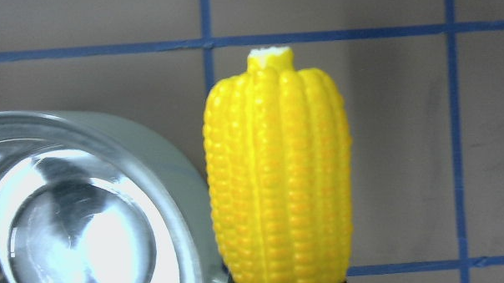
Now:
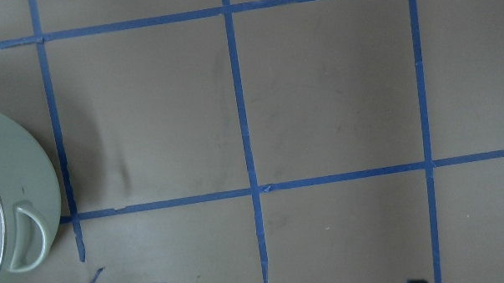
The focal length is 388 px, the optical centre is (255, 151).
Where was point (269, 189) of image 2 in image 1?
[484, 264]
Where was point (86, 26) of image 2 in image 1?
[270, 33]
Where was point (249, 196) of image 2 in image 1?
[457, 271]
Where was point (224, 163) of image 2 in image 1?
[427, 223]
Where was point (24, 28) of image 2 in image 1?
[190, 29]
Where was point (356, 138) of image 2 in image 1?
out of view
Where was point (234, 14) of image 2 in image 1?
[458, 35]
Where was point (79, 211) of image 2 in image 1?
hidden
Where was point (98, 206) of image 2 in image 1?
hidden
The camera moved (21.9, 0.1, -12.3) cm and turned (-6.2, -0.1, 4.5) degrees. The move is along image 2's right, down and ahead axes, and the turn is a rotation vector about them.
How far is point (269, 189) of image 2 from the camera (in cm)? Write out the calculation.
Same point in image 1: (484, 264)
Lens distortion: small
With the camera's turn undone = (484, 264) rotated by (6.2, 0.1, -4.5) degrees = (486, 202)
Disparity in x = 486 - 269 = 217 px
Pixels from centre = 486 - 255 = 231 px
Depth = (focal length · move right - pixels from centre · move ahead) / disparity = (388 · 21.9 - 231 · (-12.3)) / 217 = (8497.2 - (-2841.3)) / 217 = 11338.5 / 217 = 52.3 cm
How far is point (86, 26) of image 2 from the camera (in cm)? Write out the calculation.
Same point in image 1: (270, 33)
Lens distortion: small
With the camera's turn undone = (270, 33) rotated by (6.2, 0.1, -4.5) degrees = (260, -15)
Disparity in x = 260 - 86 = 174 px
Pixels from centre = 260 - 255 = 5 px
Depth = (focal length · move right - pixels from centre · move ahead) / disparity = (388 · 21.9 - 5 · (-12.3)) / 174 = (8497.2 - (-61.5)) / 174 = 8558.7 / 174 = 49.2 cm
